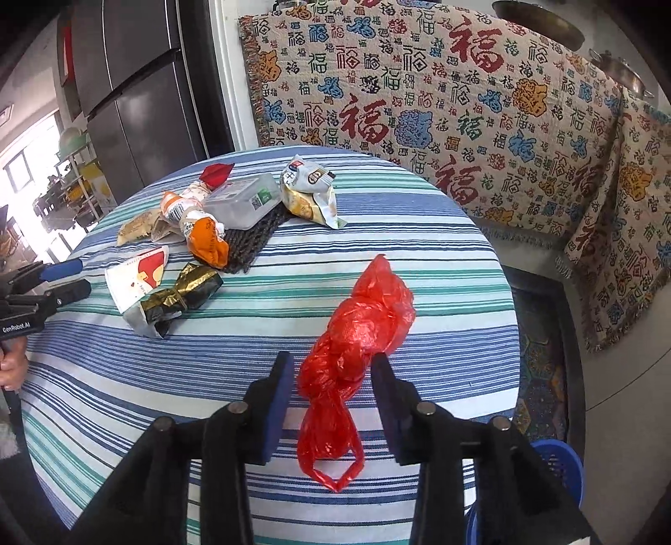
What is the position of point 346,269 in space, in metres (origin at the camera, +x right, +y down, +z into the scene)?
(0.013, -0.019, 0.236)

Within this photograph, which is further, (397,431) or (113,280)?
(113,280)

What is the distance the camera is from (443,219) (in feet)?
0.925

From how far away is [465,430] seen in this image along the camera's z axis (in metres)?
0.068

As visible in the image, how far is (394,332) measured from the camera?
5.46 inches

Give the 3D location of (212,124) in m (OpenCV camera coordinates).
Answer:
(-0.354, -0.490, 0.588)

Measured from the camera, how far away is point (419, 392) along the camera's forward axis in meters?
0.161

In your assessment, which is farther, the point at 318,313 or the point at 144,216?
the point at 144,216

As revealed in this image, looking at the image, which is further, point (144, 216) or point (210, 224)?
point (144, 216)

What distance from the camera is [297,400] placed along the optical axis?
161 mm

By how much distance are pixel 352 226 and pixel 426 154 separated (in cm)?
43.4

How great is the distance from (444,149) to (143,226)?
0.634 meters

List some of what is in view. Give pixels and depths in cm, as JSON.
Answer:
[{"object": "striped counter", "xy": [419, 234], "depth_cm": 26.4}, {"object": "red plastic bag", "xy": [360, 327], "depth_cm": 12.7}]

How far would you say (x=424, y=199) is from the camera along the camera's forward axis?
0.308 metres

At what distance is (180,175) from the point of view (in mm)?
363

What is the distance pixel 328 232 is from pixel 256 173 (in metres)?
0.177

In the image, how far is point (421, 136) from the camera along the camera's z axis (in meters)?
0.513

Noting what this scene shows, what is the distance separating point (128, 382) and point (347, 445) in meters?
0.199
